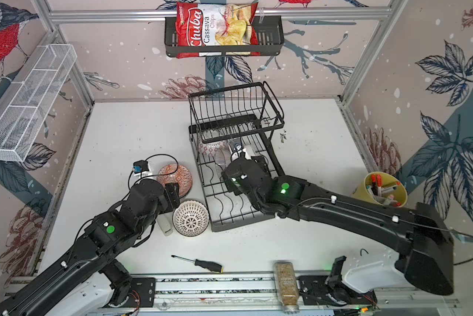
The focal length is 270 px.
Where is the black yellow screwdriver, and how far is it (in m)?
(214, 267), 0.776 m
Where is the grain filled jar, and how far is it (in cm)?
(285, 275), 73.1 cm
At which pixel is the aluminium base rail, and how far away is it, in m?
(243, 301), 0.737 m
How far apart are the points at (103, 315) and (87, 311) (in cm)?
18.0
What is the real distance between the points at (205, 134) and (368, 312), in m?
0.695
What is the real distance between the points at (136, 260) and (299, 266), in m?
0.492
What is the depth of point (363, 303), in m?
0.723
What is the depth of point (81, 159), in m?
1.041
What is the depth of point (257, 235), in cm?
84.9
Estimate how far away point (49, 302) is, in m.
0.449
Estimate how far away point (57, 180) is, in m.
1.022
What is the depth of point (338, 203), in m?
0.499
